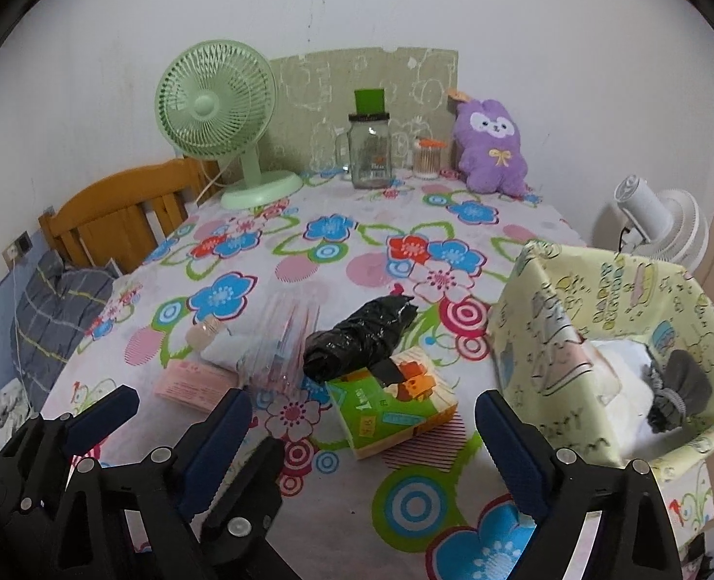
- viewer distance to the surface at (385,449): 17cm
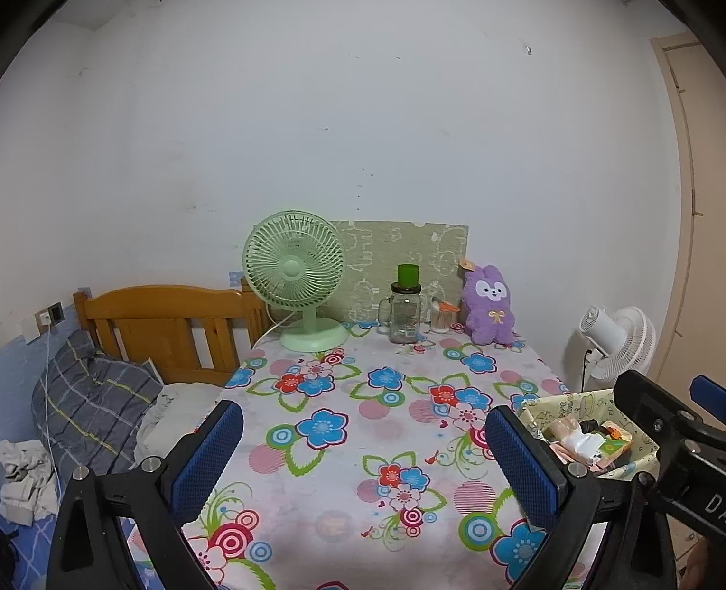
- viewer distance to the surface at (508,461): 8cm
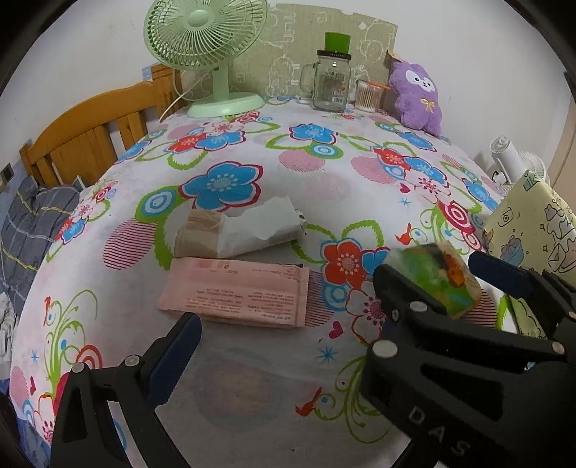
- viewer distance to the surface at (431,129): 39cm
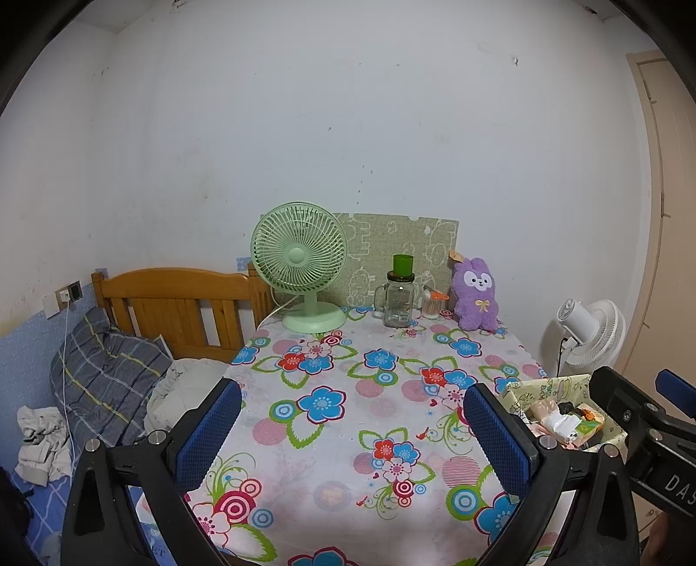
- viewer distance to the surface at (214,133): 64cm
